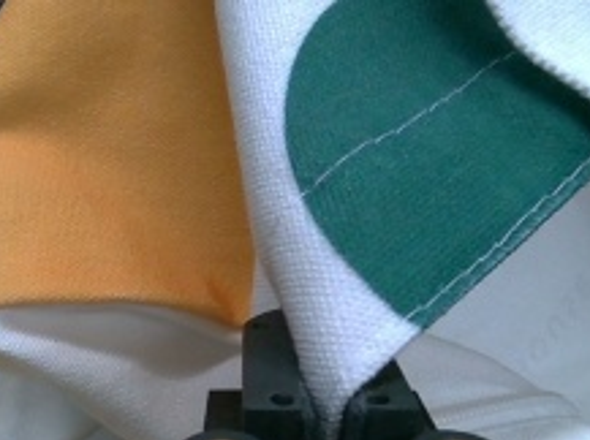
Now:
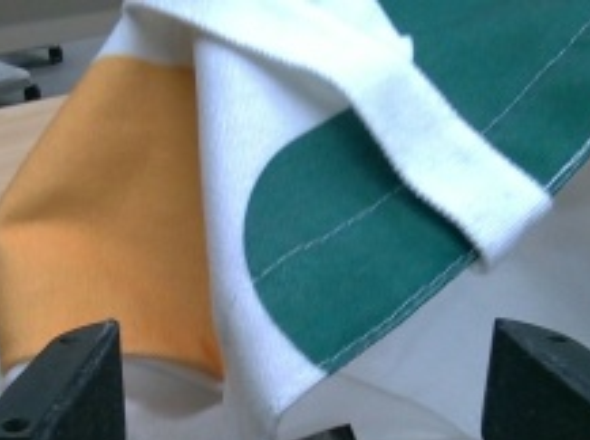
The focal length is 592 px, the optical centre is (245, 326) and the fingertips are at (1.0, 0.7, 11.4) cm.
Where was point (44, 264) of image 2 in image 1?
[7, 187]
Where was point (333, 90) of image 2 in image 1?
out of view
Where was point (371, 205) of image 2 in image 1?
[460, 83]
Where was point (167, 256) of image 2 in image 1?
[164, 176]
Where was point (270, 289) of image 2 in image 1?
[328, 203]
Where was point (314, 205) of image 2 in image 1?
[381, 83]
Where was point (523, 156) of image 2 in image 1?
out of view
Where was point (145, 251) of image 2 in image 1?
[136, 169]
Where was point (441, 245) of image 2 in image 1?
[566, 137]
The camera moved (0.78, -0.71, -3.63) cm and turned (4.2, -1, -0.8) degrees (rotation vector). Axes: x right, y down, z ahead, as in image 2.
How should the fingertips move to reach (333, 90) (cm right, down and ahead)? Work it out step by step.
Match in image 1: out of view, so can't triangulate
Estimated depth ≈ 13.9 cm
Right of the camera = (x - centre x) * depth / focal length = (333 - 245) * 13.9 / 592 = 2.1 cm
Down from the camera = (y - centre y) * depth / focal length = (90 - 326) * 13.9 / 592 = -5.5 cm
Offset = (right, down, depth) - fingertips = (2.1, -5.5, 13.9) - (1.0, 0.7, 11.4) = (1.1, -6.2, 2.5) cm
Between the fingers? no
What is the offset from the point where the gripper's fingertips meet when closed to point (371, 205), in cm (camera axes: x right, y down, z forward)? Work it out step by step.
Match in image 1: (460, 83)
Lens distortion: small
With the camera's turn undone = (460, 83) rotated by (-4.2, 1, 0.8) degrees = (469, 134)
Shift in x = 469 - 371 = 98 px
Pixels from centre = 469 - 245 = 224 px
Depth = (focal length * move right - pixels from centre * move ahead) / shift = (592 * 0.78 - 224 * (-3.63)) / 98 = (461.76 - (-813.12)) / 98 = 1274.88 / 98 = 13.0 cm
Right of the camera = (x - centre x) * depth / focal length = (371 - 245) * 13.0 / 592 = 2.8 cm
Down from the camera = (y - centre y) * depth / focal length = (205 - 326) * 13.0 / 592 = -2.7 cm
Offset = (right, down, depth) - fingertips = (2.8, -2.7, 13.0) - (1.0, 0.7, 11.4) = (1.8, -3.4, 1.6) cm
Between the fingers? no
